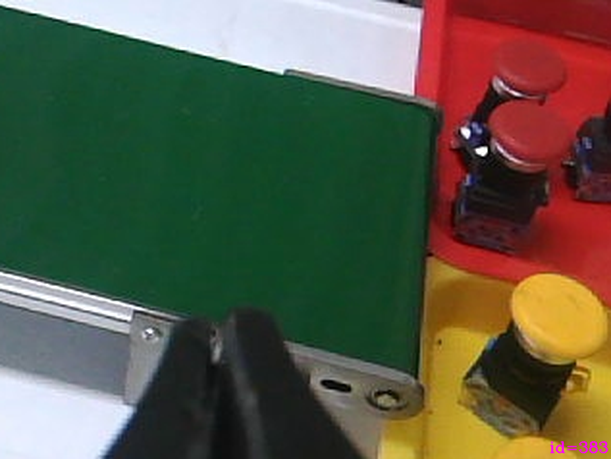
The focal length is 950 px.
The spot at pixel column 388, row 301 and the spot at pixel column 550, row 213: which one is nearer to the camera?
The spot at pixel column 388, row 301
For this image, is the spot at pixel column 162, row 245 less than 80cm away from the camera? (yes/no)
Yes
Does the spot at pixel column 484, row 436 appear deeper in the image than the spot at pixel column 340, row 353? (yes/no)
Yes
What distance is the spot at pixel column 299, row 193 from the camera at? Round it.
41cm
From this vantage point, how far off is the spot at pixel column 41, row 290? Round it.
36cm
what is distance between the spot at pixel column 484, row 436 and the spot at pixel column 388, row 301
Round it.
9cm
